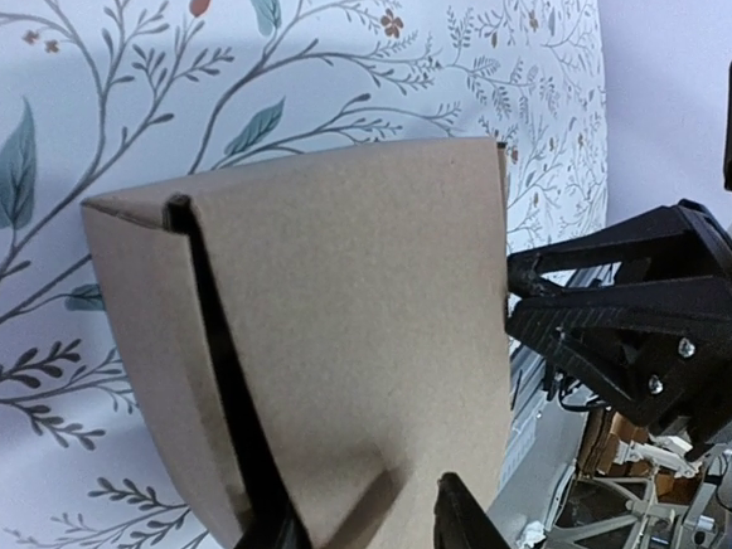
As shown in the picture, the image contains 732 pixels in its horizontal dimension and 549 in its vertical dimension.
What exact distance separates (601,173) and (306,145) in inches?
18.63

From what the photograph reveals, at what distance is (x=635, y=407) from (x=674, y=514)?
1.73 metres

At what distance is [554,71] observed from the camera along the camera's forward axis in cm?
31.6

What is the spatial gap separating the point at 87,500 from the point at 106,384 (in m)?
0.04

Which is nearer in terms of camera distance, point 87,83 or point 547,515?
point 87,83

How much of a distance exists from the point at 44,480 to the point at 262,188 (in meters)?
0.11

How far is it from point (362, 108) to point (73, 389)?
143mm

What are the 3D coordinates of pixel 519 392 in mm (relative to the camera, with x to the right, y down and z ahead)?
(139, 107, 364)

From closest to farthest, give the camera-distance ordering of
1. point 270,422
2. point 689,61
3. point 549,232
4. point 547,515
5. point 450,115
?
point 270,422
point 450,115
point 549,232
point 689,61
point 547,515

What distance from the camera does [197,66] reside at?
0.11 metres

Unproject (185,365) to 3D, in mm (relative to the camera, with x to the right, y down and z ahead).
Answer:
(-29, 15, 65)

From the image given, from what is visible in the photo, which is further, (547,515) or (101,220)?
(547,515)

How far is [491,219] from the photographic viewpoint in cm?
12.9

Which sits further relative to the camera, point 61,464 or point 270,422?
point 61,464

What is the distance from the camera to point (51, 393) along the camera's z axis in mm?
94

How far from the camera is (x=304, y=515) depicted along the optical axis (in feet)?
0.24

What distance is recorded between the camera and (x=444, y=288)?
0.11 meters

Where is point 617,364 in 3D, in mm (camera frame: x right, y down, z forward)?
(97, 35, 144)

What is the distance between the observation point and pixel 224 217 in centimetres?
5.9

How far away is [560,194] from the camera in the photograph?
1.189 ft

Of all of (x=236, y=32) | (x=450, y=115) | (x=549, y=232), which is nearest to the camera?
(x=236, y=32)

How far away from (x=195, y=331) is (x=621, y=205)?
2.023 ft

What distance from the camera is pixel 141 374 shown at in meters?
0.09
